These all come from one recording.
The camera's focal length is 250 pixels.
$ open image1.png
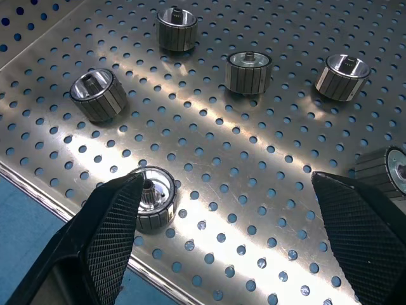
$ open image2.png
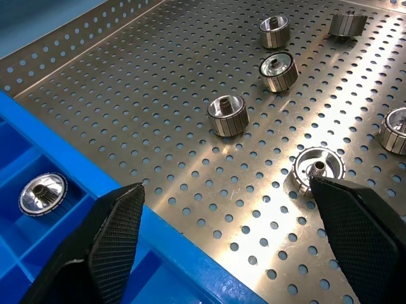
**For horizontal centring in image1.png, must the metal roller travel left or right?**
right

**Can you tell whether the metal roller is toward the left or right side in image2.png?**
right

